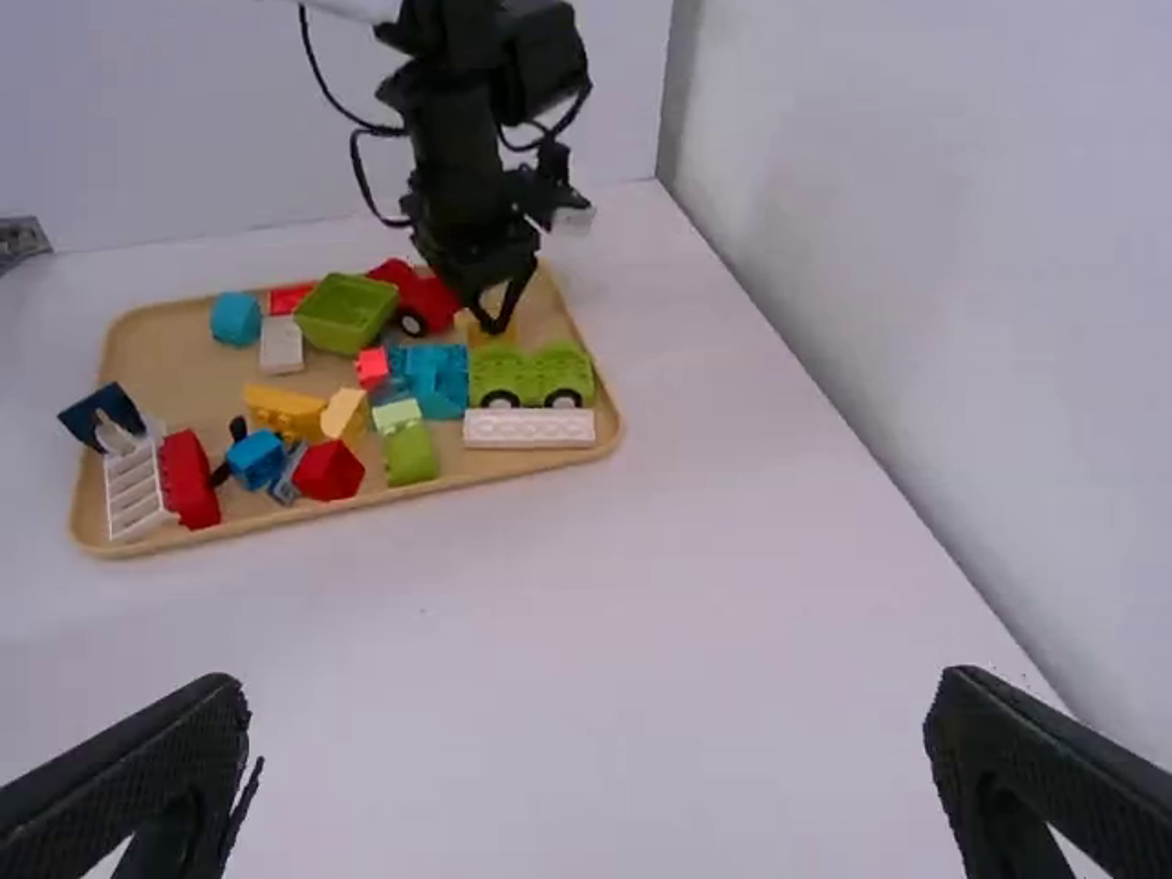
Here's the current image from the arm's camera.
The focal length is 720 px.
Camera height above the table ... 0.397 m
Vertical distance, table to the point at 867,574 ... 0.000 m
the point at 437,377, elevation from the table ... 0.029 m
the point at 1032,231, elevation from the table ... 0.192 m
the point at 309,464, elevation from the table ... 0.030 m
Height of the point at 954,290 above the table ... 0.131 m
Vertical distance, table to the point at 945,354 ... 0.091 m
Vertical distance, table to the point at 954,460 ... 0.035 m
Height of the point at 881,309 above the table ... 0.079 m
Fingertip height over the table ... 0.304 m
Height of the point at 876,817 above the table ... 0.000 m
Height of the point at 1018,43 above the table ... 0.270 m
